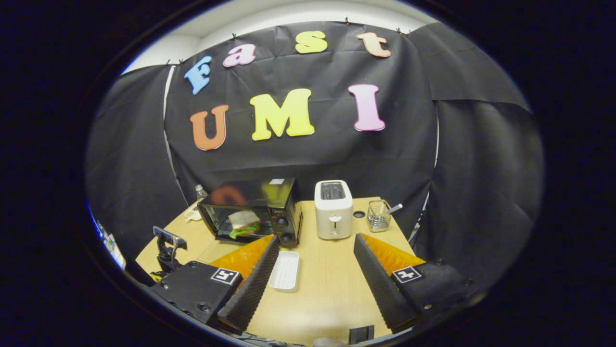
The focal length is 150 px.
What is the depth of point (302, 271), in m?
0.355
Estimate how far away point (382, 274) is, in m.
0.069
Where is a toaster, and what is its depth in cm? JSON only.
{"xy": [332, 194], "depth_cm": 49.5}
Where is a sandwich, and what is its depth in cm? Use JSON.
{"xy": [244, 220], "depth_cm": 50.3}
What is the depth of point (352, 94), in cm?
65.8
